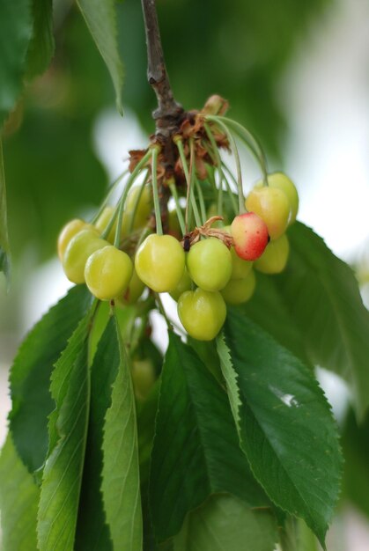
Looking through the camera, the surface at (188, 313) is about three hundred fifty-six millimetres away.
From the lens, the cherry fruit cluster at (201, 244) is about three hundred forty-eight millimetres away.
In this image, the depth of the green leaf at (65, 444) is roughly three hundred sixty millimetres.
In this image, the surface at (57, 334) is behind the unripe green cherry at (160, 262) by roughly fifty-nine millimetres.
